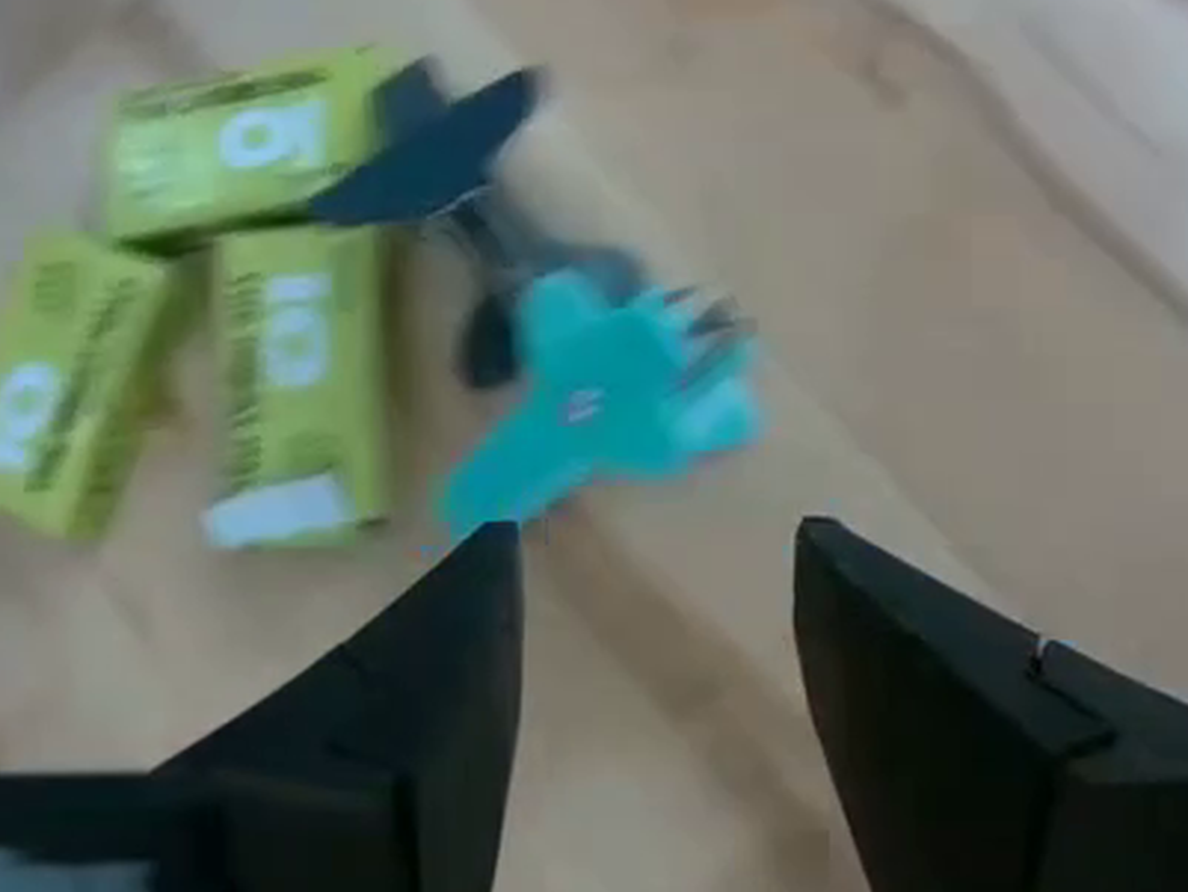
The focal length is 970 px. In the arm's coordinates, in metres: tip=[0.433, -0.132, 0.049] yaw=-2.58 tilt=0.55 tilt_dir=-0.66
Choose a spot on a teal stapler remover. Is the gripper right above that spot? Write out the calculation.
Teal stapler remover: pixel (594, 407)
Where the gripper would land: (720, 576)
Gap right in the picture ≈ -0.014 m
Gap up in the picture ≈ 0.023 m
Picture right, in the arm's axes = (cos(yaw), sin(yaw)) = (cos(-2.58), sin(-2.58)) = (-0.846, -0.533)
Picture up, in the arm's axes = (-sin(yaw), cos(yaw)) = (0.533, -0.846)
Move = gap right × picture right + gap up × picture up = -0.014 × (-0.846, -0.533) + 0.023 × (0.533, -0.846) = (0.024, -0.012) m
New position = tip + move = (0.433, -0.132) + (0.024, -0.012) = (0.457, -0.144) m
Distance to move = √(0.024² + (-0.012)²) = 0.027 m
Lined up (within 0.02 m)? 0.027 ≥ 0.02, so no
